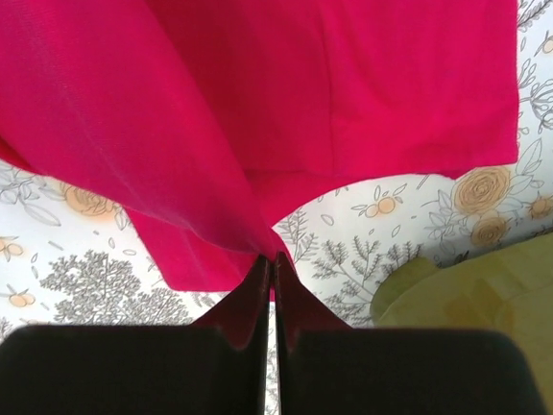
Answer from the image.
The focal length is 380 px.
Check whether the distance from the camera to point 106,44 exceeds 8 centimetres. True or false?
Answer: true
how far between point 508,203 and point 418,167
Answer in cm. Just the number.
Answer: 8.8
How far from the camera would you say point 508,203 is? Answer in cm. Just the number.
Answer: 25.8
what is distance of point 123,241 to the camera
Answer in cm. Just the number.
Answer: 22.9
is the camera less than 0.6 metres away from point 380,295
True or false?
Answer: true
